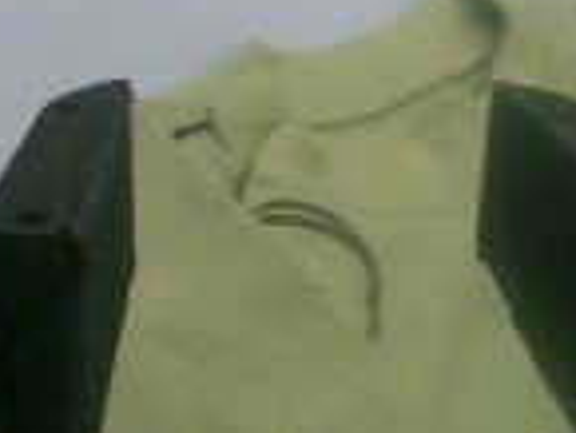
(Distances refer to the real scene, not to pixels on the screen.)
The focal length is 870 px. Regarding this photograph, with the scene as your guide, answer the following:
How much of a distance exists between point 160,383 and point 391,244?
0.06 meters

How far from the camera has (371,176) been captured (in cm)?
19.2

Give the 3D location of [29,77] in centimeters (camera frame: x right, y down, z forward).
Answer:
(-6.1, -3.3, 19.9)

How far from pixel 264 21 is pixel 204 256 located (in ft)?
0.26

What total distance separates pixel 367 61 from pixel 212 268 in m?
0.08

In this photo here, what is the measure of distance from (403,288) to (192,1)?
0.10 metres

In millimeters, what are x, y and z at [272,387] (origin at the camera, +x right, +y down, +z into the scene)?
(-3, 31, 162)

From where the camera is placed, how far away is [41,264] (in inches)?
2.86

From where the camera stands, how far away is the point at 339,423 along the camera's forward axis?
0.531ft

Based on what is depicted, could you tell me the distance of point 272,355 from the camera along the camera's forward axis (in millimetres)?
165

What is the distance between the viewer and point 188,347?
162mm

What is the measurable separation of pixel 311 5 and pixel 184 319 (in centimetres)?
10.2

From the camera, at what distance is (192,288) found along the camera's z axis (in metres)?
0.17

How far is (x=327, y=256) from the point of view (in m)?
0.18

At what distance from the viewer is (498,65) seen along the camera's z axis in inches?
8.55

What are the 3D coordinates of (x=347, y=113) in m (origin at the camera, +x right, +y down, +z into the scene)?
(0.014, -0.024, 0.203)

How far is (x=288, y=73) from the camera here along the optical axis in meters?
0.21
